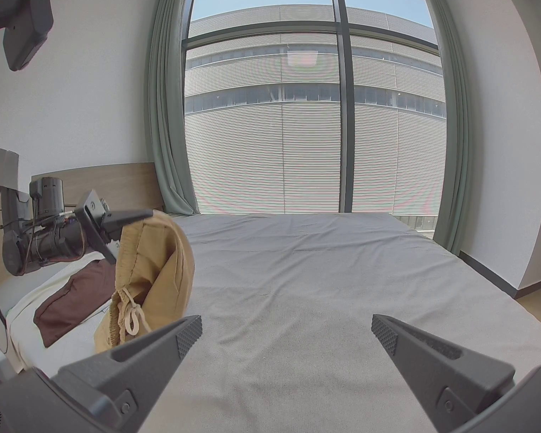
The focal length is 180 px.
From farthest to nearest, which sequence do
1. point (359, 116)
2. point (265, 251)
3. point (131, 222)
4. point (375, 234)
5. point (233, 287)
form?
point (359, 116) → point (375, 234) → point (265, 251) → point (233, 287) → point (131, 222)

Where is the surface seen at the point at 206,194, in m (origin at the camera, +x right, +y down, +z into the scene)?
(-0.557, -0.196, 1.572)

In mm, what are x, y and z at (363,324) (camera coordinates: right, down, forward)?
(218, 258, 361)

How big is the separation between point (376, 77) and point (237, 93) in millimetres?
1155

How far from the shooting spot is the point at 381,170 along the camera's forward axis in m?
1.299

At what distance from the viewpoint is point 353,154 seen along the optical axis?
1293mm

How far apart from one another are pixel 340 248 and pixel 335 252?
0.056m

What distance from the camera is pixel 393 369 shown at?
9.22 inches

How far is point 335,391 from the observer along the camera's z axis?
0.225 m

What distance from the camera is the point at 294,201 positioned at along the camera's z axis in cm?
154.5

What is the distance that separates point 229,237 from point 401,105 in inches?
64.69

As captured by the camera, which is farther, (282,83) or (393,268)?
(282,83)

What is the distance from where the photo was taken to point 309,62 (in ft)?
4.143

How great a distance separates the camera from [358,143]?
1280mm

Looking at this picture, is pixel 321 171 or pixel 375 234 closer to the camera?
pixel 375 234

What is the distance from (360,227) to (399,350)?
1.100m

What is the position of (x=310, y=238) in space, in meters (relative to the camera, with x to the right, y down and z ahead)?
(0.201, 0.112, 0.912)

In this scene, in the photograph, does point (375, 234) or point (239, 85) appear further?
point (239, 85)

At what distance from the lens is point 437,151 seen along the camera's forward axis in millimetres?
1162

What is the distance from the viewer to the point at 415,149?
1.205 m

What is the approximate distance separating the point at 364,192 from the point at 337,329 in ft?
4.117

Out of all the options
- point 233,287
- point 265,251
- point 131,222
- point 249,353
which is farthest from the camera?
point 265,251

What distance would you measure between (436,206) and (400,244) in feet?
3.365
